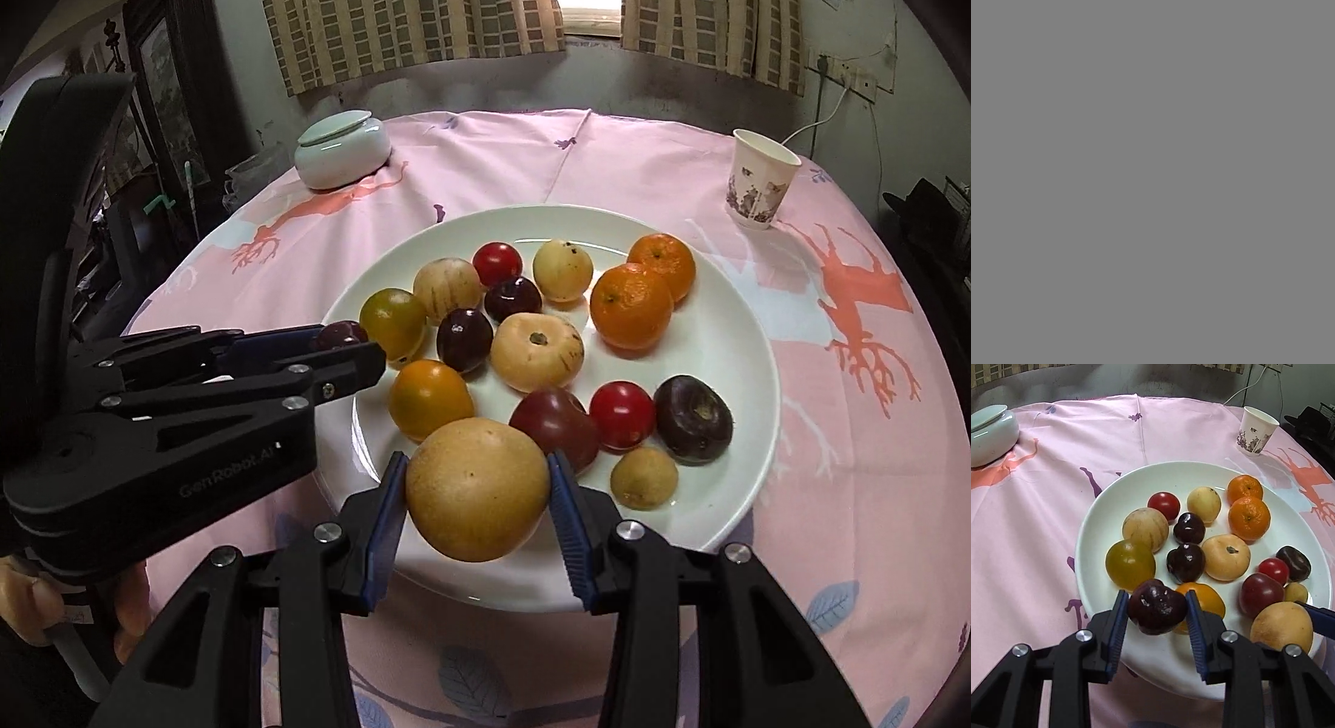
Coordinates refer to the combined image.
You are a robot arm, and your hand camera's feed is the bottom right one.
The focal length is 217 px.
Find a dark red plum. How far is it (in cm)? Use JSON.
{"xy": [1157, 606], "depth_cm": 10.7}
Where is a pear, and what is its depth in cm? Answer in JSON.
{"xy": [1282, 627], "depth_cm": 10.3}
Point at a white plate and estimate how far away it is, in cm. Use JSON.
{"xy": [1117, 486], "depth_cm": 21.5}
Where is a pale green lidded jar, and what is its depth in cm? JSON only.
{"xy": [987, 435], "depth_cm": 24.8}
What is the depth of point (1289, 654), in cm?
6.2
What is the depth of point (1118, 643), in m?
0.09
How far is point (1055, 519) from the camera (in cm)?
21.9
